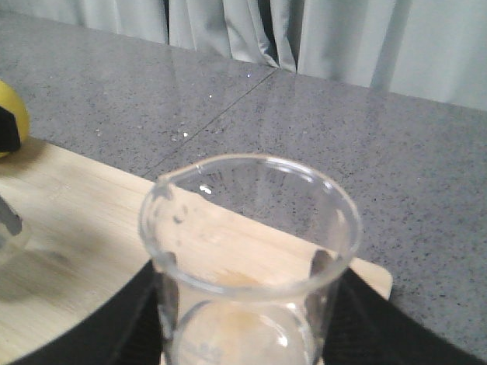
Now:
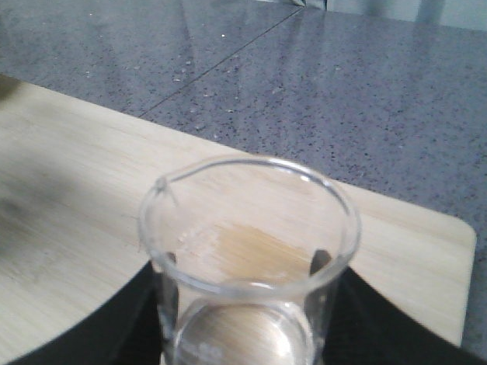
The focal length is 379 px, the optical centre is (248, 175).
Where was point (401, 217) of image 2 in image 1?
hidden
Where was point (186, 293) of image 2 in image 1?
moved
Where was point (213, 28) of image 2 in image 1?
[202, 88]
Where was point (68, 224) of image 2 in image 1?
[106, 270]
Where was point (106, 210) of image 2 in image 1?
[133, 259]
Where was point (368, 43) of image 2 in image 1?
[330, 108]
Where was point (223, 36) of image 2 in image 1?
[210, 96]
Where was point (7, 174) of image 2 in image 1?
[51, 229]
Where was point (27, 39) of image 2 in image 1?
[39, 94]
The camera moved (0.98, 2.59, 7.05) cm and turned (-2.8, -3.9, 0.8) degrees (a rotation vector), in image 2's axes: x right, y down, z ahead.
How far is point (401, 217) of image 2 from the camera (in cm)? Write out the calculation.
Match in image 1: hidden, so can't triangulate
Depth ≈ 16.8 cm
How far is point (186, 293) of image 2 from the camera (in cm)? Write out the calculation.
Match in image 1: it moved, so can't triangulate
Depth ≈ 12.0 cm
